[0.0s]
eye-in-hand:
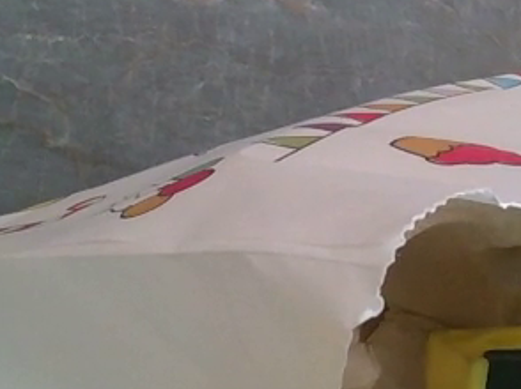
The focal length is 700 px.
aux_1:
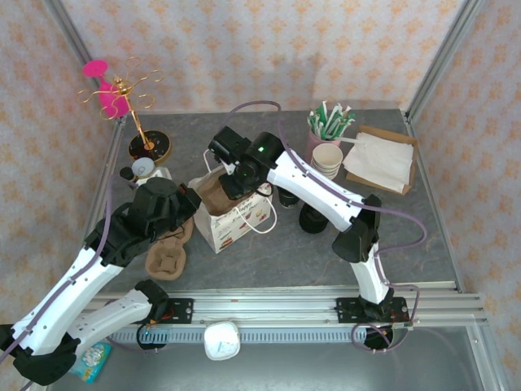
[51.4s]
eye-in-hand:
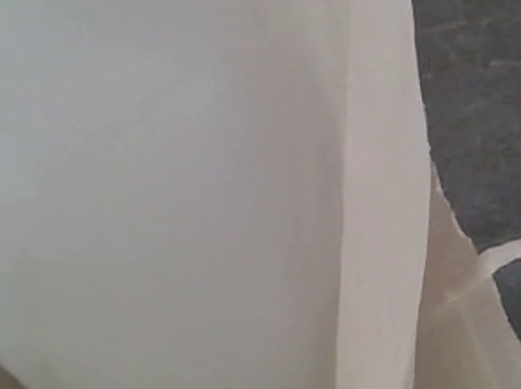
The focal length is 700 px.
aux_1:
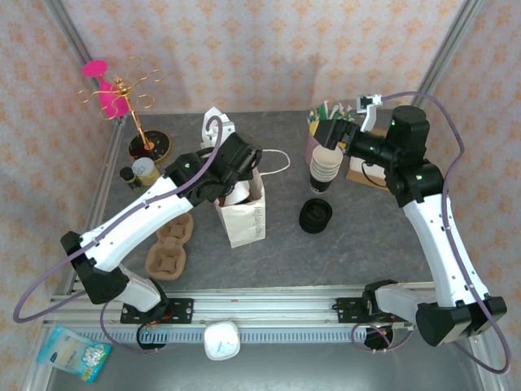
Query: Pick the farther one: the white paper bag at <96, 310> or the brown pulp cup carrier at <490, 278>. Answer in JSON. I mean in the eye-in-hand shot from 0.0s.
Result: {"value": "brown pulp cup carrier"}
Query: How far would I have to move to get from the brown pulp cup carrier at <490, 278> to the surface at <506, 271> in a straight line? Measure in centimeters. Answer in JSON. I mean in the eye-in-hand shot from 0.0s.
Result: {"value_cm": 0.5}
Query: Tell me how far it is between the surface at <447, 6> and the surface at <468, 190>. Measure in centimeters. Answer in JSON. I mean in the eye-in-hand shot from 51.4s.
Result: {"value_cm": 15.4}
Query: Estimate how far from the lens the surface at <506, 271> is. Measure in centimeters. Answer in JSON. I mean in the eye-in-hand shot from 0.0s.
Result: {"value_cm": 16.9}
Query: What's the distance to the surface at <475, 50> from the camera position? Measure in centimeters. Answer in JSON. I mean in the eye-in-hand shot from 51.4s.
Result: {"value_cm": 50.3}
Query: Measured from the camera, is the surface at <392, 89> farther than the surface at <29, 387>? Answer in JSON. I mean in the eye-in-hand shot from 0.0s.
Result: {"value": true}
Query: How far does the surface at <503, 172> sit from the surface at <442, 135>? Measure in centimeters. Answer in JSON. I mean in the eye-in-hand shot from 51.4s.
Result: {"value_cm": 4.9}
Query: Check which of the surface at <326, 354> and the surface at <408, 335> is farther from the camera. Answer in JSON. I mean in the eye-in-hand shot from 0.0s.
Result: {"value": "surface at <408, 335>"}
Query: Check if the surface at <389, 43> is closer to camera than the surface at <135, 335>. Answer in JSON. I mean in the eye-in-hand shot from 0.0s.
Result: {"value": false}
